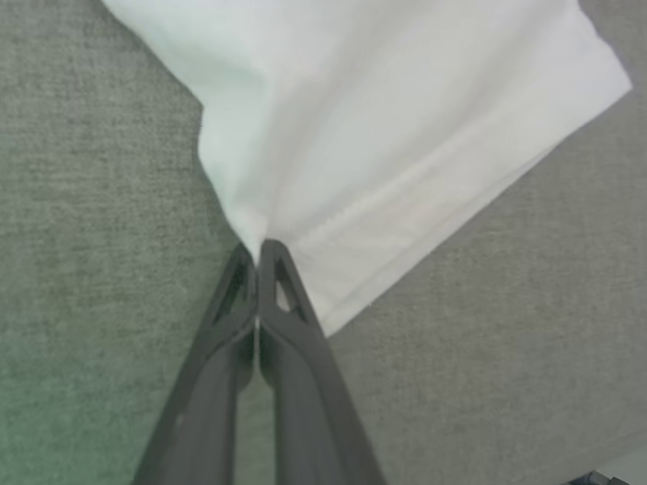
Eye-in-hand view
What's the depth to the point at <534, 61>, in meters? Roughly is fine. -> roughly 0.14 meters
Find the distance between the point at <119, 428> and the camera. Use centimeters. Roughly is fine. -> roughly 9 centimeters
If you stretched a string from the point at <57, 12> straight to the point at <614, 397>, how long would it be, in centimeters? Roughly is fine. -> roughly 20 centimeters
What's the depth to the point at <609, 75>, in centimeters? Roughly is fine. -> roughly 16 centimeters
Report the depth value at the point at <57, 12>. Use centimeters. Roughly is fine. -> roughly 8 centimeters
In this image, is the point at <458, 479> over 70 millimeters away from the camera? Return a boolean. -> true
